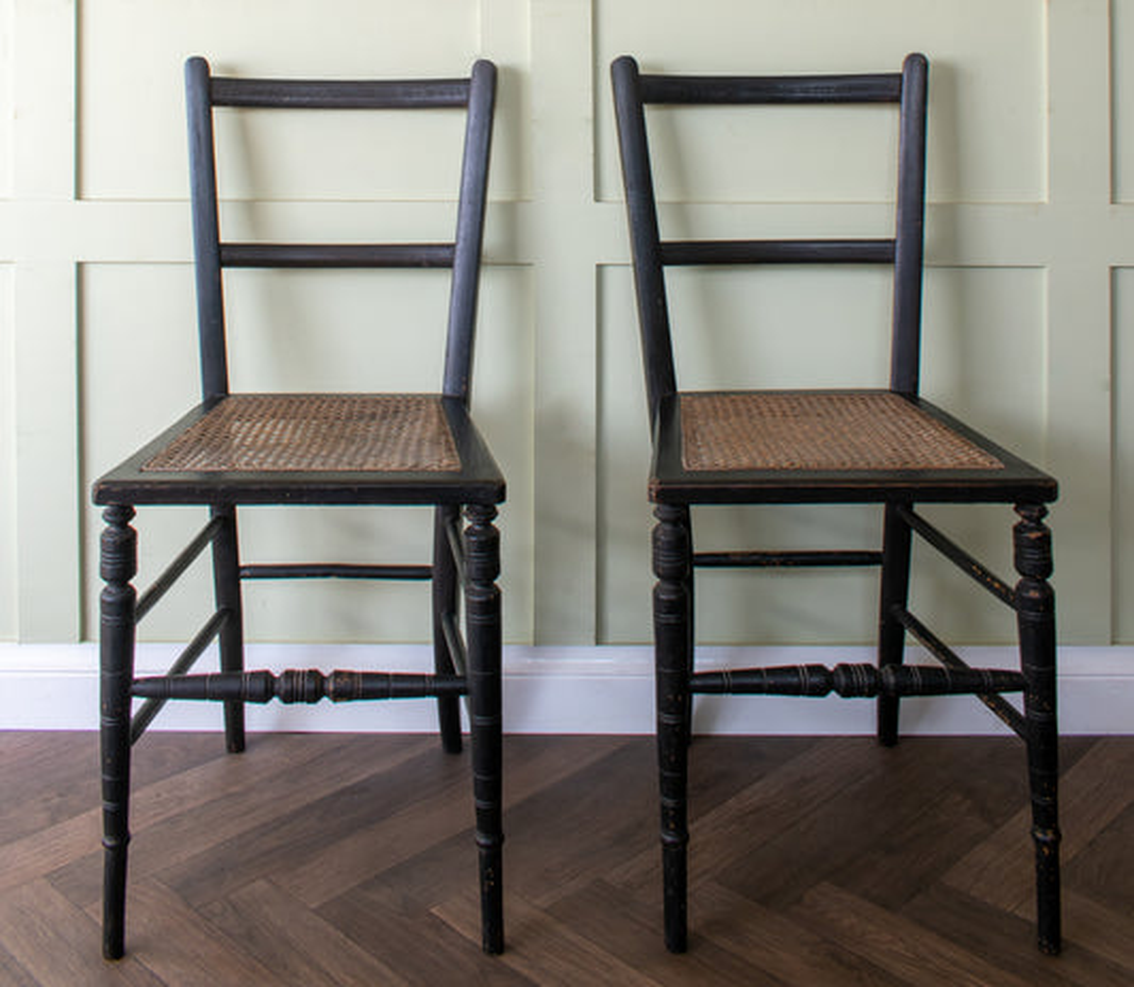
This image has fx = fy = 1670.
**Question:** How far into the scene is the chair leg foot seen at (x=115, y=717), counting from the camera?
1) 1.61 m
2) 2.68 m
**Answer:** 1) 1.61 m

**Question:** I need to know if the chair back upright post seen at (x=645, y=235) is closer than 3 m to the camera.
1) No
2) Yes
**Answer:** 2) Yes

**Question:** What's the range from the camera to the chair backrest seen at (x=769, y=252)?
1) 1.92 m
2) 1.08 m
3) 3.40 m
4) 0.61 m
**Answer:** 1) 1.92 m

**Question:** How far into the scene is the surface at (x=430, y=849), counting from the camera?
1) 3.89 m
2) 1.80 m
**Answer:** 2) 1.80 m

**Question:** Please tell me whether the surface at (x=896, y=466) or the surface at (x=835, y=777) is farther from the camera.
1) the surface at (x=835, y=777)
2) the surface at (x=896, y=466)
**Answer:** 1) the surface at (x=835, y=777)

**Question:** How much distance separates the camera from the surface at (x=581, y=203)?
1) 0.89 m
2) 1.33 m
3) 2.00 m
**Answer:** 3) 2.00 m

